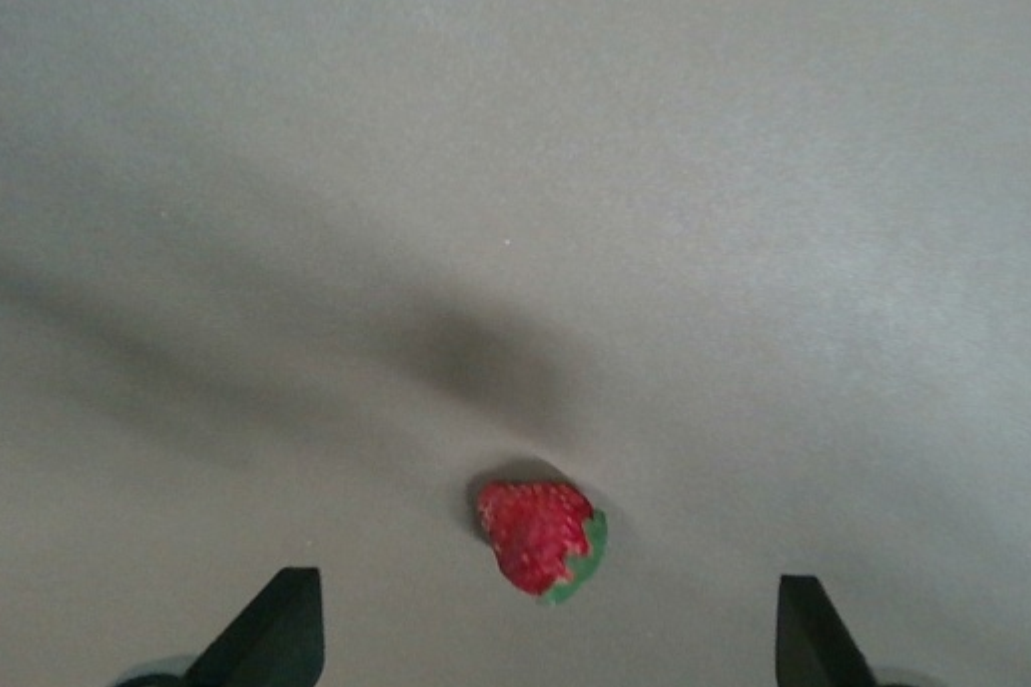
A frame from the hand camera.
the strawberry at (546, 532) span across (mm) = 32
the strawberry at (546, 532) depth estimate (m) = 0.206
